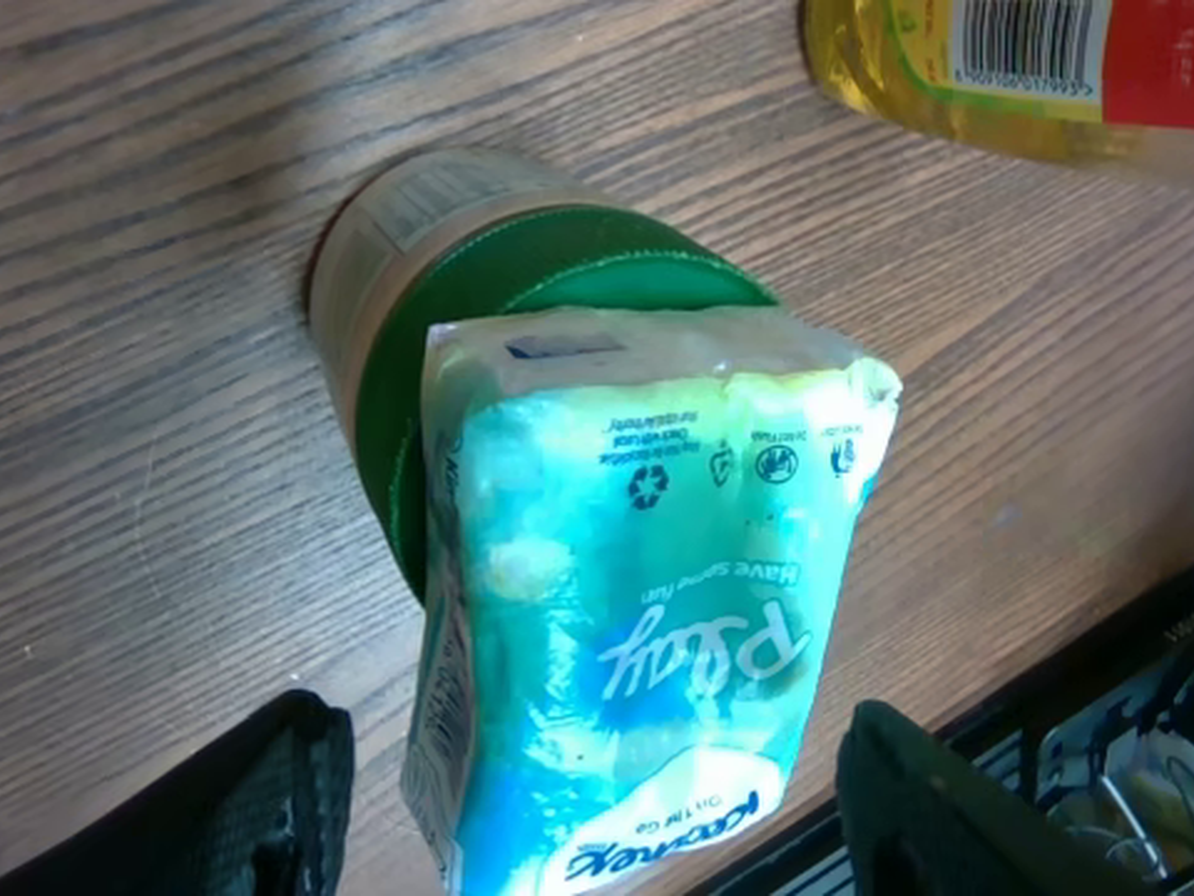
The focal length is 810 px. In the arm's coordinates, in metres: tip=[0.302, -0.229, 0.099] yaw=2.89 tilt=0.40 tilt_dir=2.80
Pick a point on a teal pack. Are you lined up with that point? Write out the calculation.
Teal pack: pixel (647, 623)
Going straight down, the gripper lands at: (579, 736)
Error right in the image ≈ 0.007 m
Error up in the image ≈ 0.018 m
Image right, in the arm's axes = (cos(yaw), sin(yaw)) = (cos(2.89), sin(2.89)) = (-0.969, 0.249)
Image up, in the arm's axes = (-sin(yaw), cos(yaw)) = (-0.249, -0.969)
Move = error right × image right + error up × image up = 0.007 × (-0.969, 0.249) + 0.018 × (-0.249, -0.969) = (-0.011, -0.016) m
Goal = tip + move = (0.302, -0.229) + (-0.011, -0.016) = (0.291, -0.245) m
Length of the move = √((-0.011)² + (-0.016)²) = 0.019 m
Lined up (within 0.02 m)? 0.019 < 0.02, so yes
